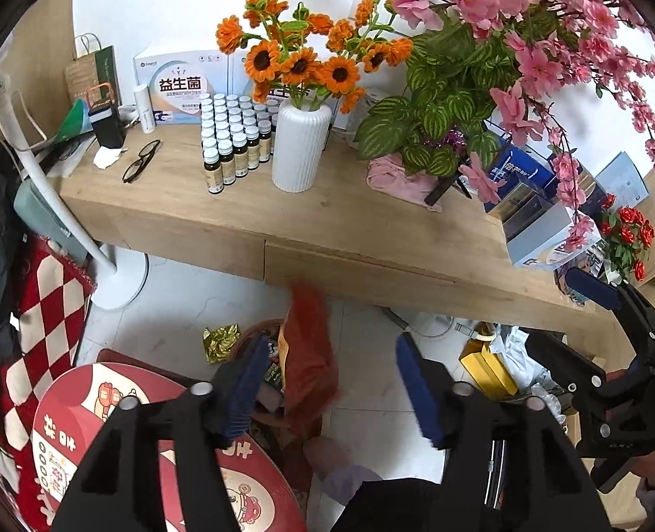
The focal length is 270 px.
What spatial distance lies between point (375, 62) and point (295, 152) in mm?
220

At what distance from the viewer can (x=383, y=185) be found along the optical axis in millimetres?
621

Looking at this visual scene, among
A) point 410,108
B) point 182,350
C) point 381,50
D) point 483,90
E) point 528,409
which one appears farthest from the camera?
point 182,350

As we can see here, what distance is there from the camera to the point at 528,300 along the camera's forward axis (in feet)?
2.032

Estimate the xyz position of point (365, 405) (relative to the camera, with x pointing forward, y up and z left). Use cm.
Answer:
(80.8, -47.1, -12.6)

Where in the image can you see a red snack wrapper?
(309,361)

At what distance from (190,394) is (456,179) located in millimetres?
740

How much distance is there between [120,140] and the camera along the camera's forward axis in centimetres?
50.4

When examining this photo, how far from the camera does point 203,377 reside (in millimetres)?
734

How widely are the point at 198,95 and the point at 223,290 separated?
24.93 inches

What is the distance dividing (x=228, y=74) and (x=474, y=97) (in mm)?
542

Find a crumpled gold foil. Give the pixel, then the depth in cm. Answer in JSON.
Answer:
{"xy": [220, 340], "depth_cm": 78.3}

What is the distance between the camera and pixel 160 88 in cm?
46.9

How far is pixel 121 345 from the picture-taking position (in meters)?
0.692

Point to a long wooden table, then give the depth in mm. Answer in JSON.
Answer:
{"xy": [341, 223], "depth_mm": 551}

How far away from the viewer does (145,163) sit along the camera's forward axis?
1.660ft

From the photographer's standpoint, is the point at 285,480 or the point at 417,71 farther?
the point at 417,71

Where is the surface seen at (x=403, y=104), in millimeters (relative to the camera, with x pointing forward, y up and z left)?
(435, 316, -147)

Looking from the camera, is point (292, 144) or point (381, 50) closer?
point (381, 50)

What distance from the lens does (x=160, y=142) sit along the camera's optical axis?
21.67 inches
